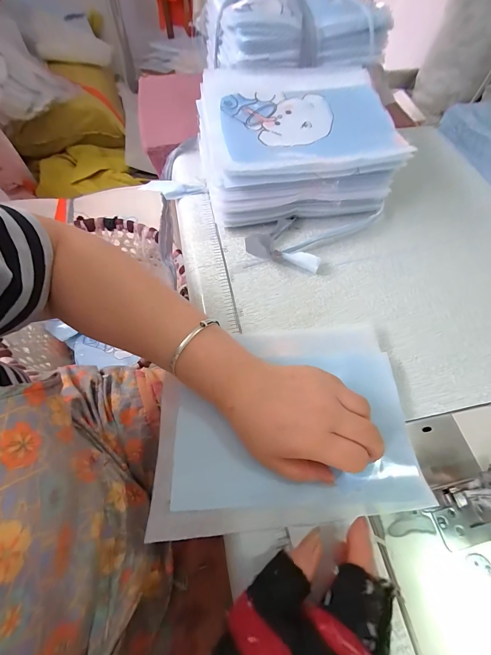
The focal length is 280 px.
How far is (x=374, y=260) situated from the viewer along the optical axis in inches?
14.79

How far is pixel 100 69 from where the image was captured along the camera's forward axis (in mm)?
1401

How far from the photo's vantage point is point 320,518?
226mm

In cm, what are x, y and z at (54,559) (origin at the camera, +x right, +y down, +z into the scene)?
(-12.7, 15.4, 18.6)

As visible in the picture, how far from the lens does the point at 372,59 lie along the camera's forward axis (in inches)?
16.09

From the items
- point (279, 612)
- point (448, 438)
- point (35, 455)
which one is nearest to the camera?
point (279, 612)

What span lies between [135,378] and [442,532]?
38.6 cm

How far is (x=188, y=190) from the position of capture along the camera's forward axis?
0.423m

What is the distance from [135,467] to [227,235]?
332mm

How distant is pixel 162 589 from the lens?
342mm

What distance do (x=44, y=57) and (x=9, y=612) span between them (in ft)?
6.313

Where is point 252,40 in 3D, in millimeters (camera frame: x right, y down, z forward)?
(9, -381, 373)

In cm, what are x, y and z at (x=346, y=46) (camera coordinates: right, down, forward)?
(14.6, -40.4, 40.5)

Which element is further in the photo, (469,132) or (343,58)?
(469,132)

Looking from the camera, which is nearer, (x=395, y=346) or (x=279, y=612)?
(x=279, y=612)

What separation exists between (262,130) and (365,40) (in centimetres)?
23.4

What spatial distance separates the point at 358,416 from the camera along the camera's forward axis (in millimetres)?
223

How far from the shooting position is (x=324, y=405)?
0.223 metres

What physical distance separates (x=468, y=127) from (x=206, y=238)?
6.465 feet

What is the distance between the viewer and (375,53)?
406 mm

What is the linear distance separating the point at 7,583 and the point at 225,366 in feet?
0.577

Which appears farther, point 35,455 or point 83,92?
point 83,92

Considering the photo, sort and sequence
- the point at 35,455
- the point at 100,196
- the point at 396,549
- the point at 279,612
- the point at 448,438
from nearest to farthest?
the point at 279,612 < the point at 35,455 < the point at 396,549 < the point at 448,438 < the point at 100,196
